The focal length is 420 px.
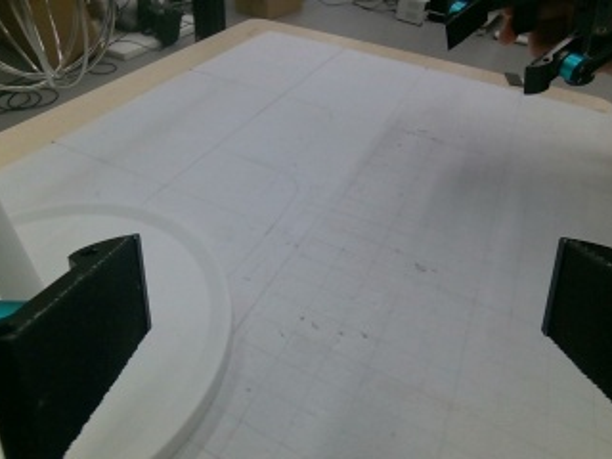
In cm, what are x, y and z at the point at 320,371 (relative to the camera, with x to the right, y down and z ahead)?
(0.8, 7.8, 22.7)

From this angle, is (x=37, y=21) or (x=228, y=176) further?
(x=37, y=21)

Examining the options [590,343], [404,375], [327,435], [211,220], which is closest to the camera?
[590,343]

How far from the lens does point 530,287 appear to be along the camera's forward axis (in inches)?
11.30

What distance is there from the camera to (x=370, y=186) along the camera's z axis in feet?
1.185

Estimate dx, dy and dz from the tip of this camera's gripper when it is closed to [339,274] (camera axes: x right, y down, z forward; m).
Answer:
(0.014, 0.023, 0.169)

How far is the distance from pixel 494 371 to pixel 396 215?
0.141 meters

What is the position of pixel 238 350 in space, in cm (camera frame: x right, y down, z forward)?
(-3.8, 6.8, 23.2)

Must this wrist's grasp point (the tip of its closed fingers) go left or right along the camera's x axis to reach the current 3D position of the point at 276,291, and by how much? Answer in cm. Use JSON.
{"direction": "left", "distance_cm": 2.8}

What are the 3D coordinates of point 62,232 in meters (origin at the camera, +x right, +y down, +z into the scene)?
(-0.163, 0.002, 0.276)

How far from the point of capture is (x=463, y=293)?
0.279m

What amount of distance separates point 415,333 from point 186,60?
1.537 feet

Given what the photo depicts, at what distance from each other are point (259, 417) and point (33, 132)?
0.348m

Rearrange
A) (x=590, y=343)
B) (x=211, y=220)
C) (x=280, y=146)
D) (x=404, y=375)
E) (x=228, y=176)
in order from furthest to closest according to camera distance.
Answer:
(x=280, y=146) → (x=228, y=176) → (x=211, y=220) → (x=404, y=375) → (x=590, y=343)

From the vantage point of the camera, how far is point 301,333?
24.4 cm

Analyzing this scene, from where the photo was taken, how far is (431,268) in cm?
29.4

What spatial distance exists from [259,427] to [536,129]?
445 millimetres

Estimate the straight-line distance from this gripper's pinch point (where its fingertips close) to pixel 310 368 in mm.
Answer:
134

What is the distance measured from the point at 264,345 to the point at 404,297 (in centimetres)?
9.7

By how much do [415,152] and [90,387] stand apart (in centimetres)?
38.5

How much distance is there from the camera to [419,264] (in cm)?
29.5

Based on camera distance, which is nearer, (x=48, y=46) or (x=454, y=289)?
(x=454, y=289)

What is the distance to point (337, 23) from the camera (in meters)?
2.816

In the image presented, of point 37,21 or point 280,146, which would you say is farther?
point 37,21

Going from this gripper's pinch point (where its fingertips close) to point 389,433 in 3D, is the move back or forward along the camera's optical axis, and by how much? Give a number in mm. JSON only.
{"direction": "forward", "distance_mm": 92}

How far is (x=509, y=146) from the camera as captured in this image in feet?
1.427

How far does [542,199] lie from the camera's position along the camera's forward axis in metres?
0.367
